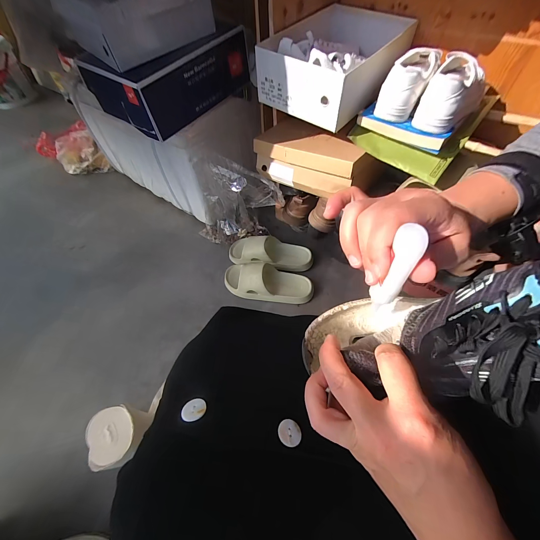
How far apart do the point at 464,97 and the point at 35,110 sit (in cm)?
188.5

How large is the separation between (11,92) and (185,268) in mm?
1392

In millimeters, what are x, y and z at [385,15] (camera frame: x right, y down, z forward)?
(245, -539, 570)

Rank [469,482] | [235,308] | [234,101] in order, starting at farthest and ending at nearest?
[234,101] > [235,308] > [469,482]

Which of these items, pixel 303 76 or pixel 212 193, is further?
pixel 212 193

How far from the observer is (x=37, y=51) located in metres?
0.662

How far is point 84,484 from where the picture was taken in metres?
0.544

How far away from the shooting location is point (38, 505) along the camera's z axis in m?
0.546

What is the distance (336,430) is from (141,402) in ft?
1.957

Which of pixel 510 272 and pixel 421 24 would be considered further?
pixel 421 24

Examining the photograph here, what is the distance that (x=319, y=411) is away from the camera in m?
0.193

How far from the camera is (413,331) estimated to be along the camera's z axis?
0.703 ft

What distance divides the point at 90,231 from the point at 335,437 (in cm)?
105.7

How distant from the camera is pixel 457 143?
0.494m

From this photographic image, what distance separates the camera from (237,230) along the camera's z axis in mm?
827

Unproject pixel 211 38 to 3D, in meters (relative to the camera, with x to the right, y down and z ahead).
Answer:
(-0.126, -0.497, 0.578)

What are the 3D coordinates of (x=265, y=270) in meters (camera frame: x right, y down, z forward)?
(-0.015, 0.002, 0.796)

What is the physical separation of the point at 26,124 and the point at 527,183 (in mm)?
1964

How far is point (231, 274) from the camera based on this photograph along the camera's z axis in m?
0.792

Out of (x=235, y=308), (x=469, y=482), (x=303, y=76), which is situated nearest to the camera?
(x=469, y=482)

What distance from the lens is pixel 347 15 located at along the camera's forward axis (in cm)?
58.2

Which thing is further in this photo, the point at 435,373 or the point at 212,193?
the point at 212,193

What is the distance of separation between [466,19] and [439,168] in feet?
0.954
